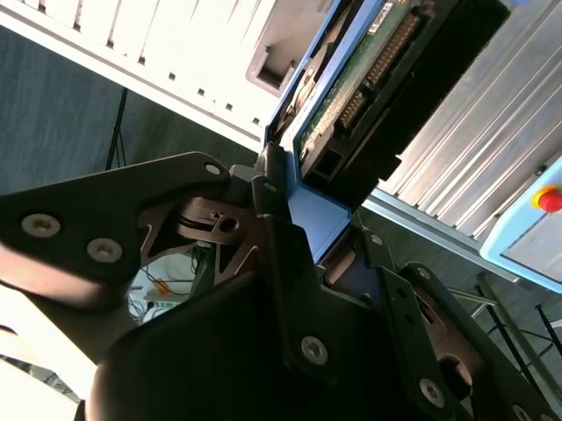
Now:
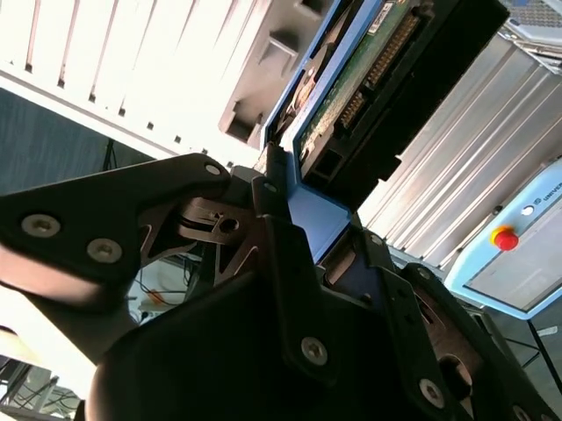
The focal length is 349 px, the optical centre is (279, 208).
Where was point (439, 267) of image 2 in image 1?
[472, 236]
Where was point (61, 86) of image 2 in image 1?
[77, 29]
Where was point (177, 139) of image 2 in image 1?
[200, 91]
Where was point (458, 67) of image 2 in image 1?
on the gripper
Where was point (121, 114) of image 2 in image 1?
[141, 62]
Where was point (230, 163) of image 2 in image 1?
[255, 120]
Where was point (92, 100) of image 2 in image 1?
[110, 46]
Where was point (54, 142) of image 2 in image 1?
[59, 126]
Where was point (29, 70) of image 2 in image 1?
[42, 11]
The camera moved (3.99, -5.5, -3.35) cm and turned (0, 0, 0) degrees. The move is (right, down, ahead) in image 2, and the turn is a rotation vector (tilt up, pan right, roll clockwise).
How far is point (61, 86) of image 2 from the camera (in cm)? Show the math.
Same point in image 1: (77, 29)
Lens distortion: small
Corrected for the turn = (77, 29) rotated by (0, 0, 0) degrees = (77, 29)
Parallax in y = 29 − 86 = -57 px
Pixels from centre = 29 − 208 = -179 px
Depth = (focal length × move down − pixels from centre × move ahead) ÷ parallax = (349 × (-5.5) − (-179) × (-3.35)) ÷ (-57) = (-1919.5 − 599.65) ÷ (-57) = -2519.15 ÷ (-57) = 44.2 cm
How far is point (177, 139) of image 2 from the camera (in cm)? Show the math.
Same point in image 1: (200, 91)
Lens distortion: small
Corrected for the turn = (200, 91) rotated by (0, 0, 0) degrees = (200, 91)
Parallax in y = 91 − 139 = -48 px
Pixels from centre = 91 − 208 = -117 px
Depth = (focal length × move down − pixels from centre × move ahead) ÷ parallax = (349 × (-5.5) − (-117) × (-3.35)) ÷ (-48) = (-1919.5 − 391.95) ÷ (-48) = -2311.45 ÷ (-48) = 48.2 cm
